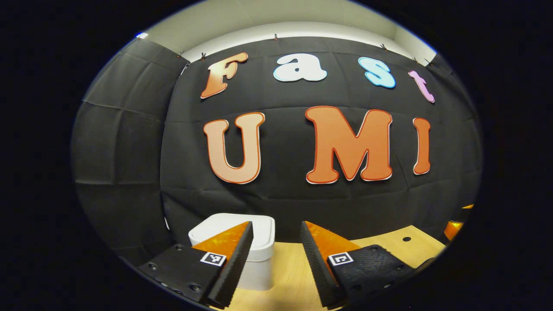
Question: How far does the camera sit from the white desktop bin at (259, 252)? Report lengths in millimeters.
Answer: Roughly 226 mm

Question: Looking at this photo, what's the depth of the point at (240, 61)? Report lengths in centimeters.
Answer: Roughly 59.3 cm

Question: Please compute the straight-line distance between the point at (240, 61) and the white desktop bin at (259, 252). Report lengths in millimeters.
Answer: Roughly 948 mm

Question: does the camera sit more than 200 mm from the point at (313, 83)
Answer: Yes

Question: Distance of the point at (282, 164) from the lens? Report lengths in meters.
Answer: Roughly 0.524 m

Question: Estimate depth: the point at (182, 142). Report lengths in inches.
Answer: Roughly 24.0 in

